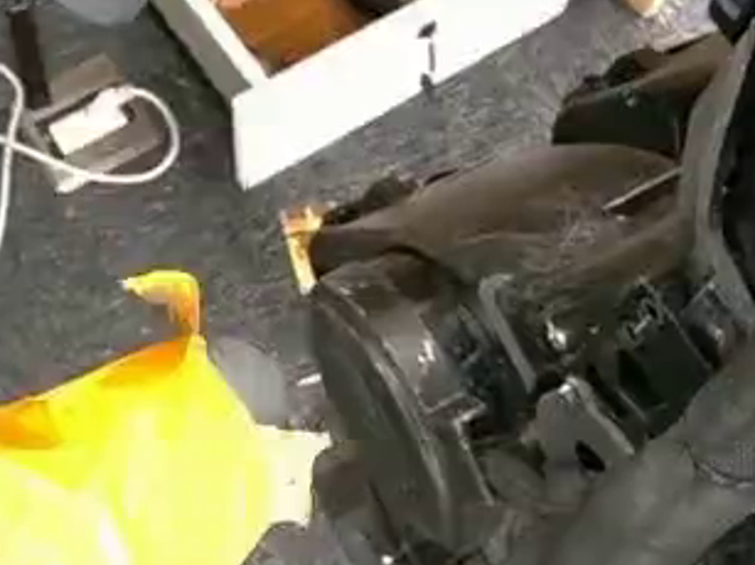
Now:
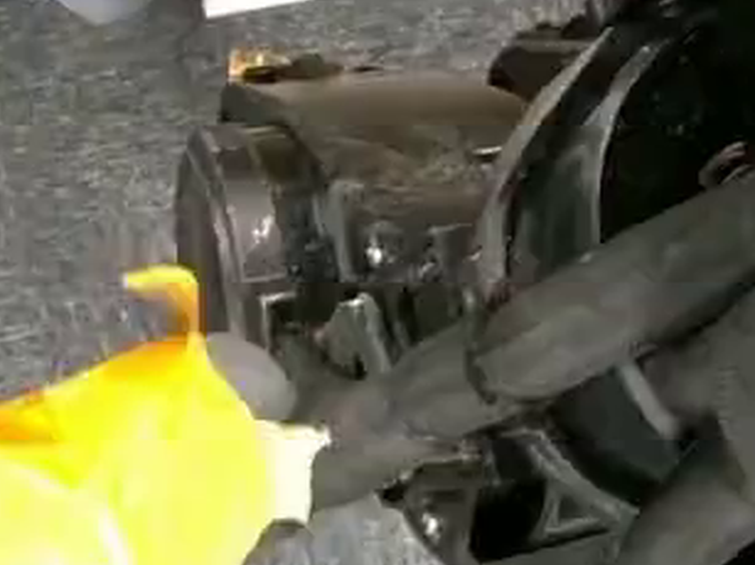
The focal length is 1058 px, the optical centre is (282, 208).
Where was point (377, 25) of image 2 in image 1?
[410, 141]
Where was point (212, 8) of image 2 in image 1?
[248, 179]
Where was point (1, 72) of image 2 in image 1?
[68, 305]
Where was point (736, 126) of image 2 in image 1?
out of view
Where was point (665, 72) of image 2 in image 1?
out of view
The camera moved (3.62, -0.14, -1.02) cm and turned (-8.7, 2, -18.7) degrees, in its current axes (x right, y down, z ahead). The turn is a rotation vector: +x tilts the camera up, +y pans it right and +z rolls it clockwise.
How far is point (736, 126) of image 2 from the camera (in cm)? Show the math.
Match in image 1: out of view, so can't triangulate
Estimated depth: about 22.1 cm
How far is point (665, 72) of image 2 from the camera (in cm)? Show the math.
Match in image 1: out of view, so can't triangulate
Estimated depth: about 21.8 cm
